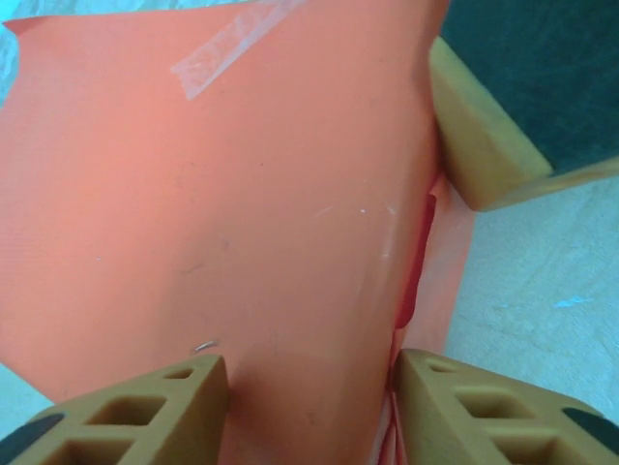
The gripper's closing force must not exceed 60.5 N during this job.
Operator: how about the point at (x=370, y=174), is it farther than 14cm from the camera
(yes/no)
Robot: No
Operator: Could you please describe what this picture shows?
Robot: A gripper with two tan fingers is positioned at a bent orange sheet bearing a strip of clear tape, beside a block with a dark top and yellowish sides on a pale surface.
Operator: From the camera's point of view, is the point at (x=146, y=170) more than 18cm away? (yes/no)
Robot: No
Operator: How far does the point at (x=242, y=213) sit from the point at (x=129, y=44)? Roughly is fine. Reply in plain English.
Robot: Roughly 10cm in a straight line.
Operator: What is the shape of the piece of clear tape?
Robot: It is a long, narrow strip.
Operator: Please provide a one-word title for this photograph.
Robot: Gripping
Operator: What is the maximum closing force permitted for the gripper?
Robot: 60.5 N
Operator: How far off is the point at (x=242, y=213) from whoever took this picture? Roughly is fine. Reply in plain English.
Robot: The point at (x=242, y=213) sits about 11cm away.
